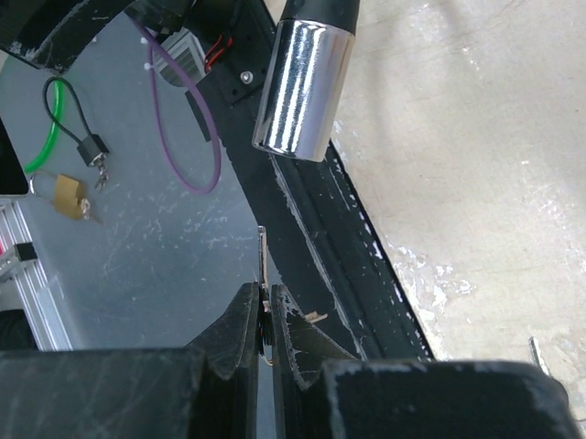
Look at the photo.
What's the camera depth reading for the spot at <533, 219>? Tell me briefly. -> Maybe 341 millimetres.
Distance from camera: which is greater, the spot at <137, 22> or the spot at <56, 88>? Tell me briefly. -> The spot at <56, 88>.
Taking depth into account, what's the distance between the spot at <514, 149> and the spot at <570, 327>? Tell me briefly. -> Close to 156 millimetres.
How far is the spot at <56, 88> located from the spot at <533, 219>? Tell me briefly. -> Approximately 596 millimetres.
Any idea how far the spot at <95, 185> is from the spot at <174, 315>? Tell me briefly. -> Approximately 213 millimetres.
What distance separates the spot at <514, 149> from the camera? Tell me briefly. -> Estimated at 342 millimetres.
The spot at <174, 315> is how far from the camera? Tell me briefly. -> Maybe 506 millimetres.
